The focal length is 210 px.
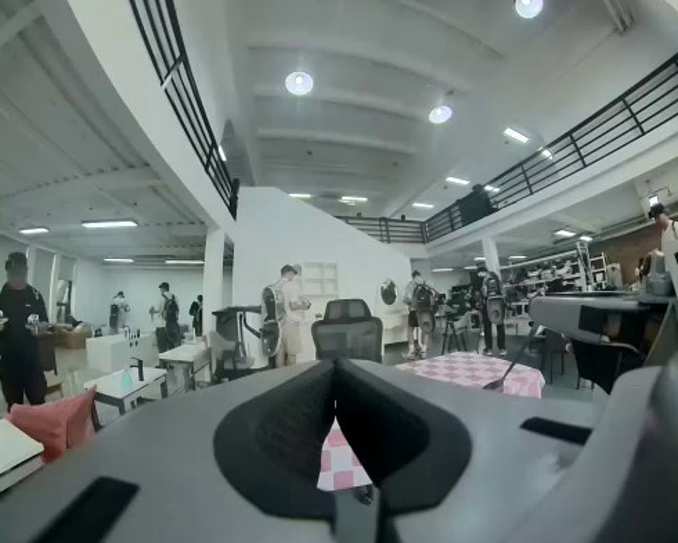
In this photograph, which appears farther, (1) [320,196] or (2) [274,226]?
(1) [320,196]

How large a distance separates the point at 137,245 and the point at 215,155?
3953 millimetres

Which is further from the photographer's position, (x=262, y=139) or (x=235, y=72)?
(x=262, y=139)

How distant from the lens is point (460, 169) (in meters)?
7.00

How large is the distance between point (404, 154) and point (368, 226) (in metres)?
3.21

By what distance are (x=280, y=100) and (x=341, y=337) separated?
6106mm

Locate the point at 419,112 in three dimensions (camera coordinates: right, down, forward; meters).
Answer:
(2.478, -4.708, 5.105)

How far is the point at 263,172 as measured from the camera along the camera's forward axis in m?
7.32

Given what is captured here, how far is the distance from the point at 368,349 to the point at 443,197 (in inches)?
383.09

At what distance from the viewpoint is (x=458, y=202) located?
576.2 centimetres

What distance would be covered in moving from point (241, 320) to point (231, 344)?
338mm

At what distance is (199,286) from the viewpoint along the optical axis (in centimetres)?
528.3

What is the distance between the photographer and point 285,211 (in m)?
4.42

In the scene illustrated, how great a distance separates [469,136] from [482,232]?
3.78m

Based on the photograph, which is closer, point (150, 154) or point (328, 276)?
point (150, 154)

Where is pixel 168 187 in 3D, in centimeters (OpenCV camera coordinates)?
(-228.9, -109.3, 219.6)

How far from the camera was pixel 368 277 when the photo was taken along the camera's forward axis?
184.06 inches

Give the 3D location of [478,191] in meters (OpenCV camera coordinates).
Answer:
(3.888, -2.155, 5.009)

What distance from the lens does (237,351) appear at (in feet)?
8.43

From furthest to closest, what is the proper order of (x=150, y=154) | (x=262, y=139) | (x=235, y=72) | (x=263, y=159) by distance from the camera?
1. (x=263, y=159)
2. (x=262, y=139)
3. (x=235, y=72)
4. (x=150, y=154)

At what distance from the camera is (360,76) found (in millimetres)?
3980

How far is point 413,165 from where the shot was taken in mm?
7718

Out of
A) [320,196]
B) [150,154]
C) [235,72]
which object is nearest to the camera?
[150,154]
